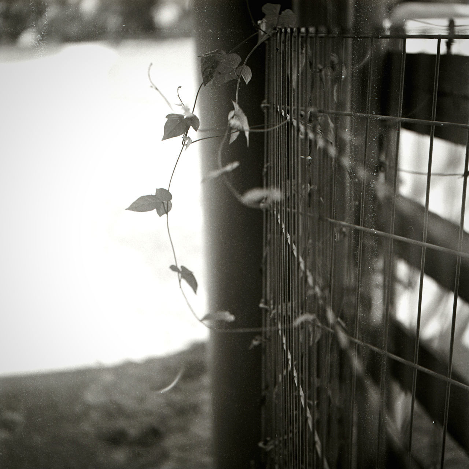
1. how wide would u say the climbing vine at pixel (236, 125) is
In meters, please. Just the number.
0.133
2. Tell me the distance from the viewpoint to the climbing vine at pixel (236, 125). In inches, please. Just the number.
29.9
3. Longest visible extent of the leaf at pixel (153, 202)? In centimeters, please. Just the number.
5.0
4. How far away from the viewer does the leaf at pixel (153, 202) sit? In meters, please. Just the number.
0.773
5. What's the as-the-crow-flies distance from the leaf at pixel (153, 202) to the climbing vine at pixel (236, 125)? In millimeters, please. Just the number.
119
